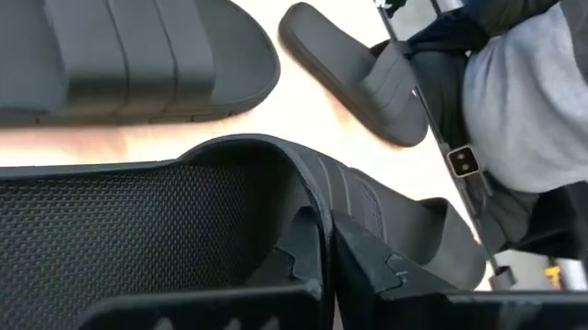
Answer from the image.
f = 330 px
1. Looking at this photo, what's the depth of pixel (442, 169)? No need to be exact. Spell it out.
fifty-two centimetres
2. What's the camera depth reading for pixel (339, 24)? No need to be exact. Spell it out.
fifty-two centimetres
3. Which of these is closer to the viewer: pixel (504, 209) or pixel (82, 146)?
pixel (82, 146)
